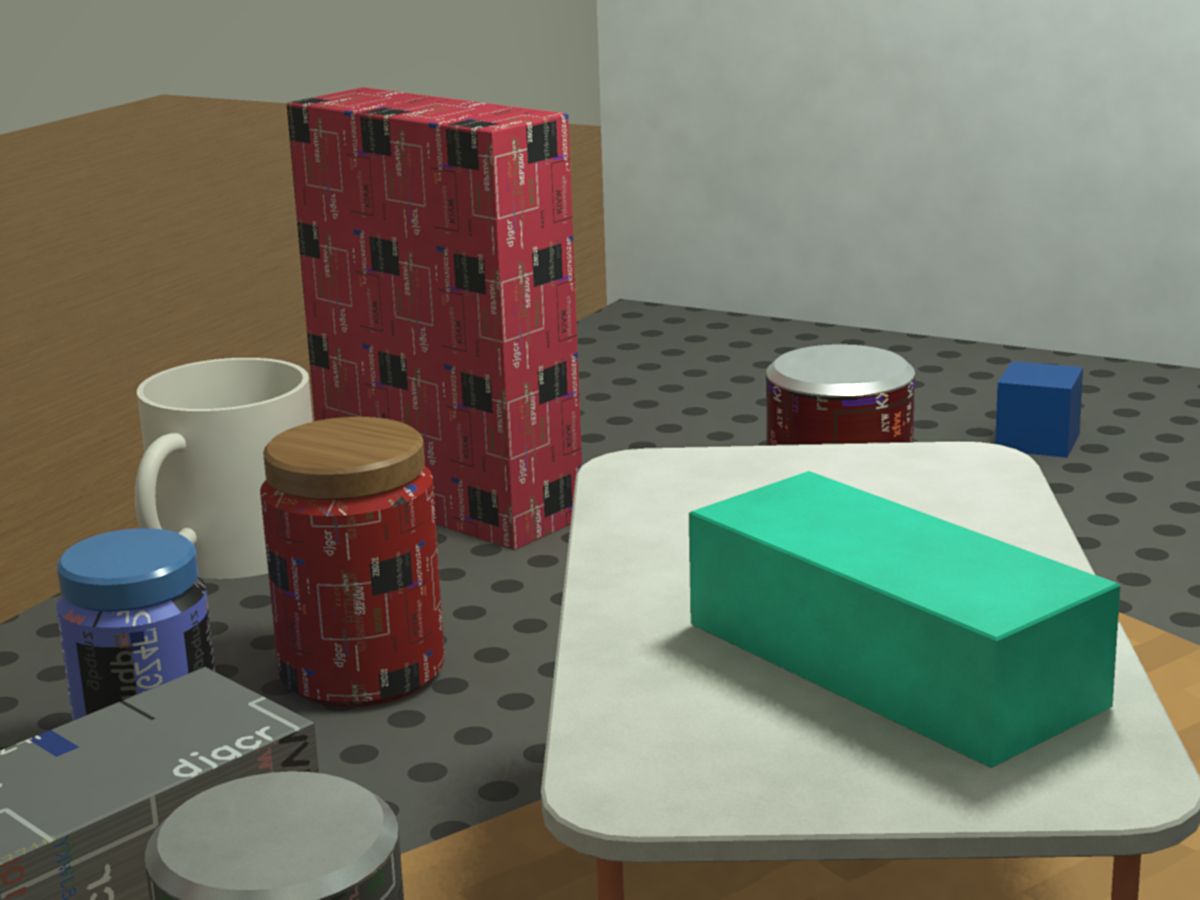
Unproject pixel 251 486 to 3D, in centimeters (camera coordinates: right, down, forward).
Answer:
(-18.1, 1.9, 100.8)

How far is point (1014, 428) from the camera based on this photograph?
1.153m

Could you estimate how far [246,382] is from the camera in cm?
107.6

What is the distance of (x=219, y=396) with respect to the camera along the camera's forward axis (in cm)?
107.7

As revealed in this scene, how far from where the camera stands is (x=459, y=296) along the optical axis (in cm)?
101.5

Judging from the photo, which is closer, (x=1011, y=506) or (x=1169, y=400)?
(x=1011, y=506)

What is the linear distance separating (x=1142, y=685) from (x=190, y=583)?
40.5 centimetres

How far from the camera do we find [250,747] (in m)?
0.704

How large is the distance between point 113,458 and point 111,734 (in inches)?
104.12

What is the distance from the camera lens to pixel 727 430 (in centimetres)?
121.2

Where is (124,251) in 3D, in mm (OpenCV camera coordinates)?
(-1136, -474, 4641)

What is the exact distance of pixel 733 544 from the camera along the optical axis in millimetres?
605

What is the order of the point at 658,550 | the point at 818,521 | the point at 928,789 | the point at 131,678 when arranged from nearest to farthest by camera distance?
the point at 928,789 < the point at 818,521 < the point at 658,550 < the point at 131,678

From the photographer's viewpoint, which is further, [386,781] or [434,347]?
[434,347]

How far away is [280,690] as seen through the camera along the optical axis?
899 mm

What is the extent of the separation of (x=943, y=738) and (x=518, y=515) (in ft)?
1.676

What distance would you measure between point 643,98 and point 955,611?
0.949 m
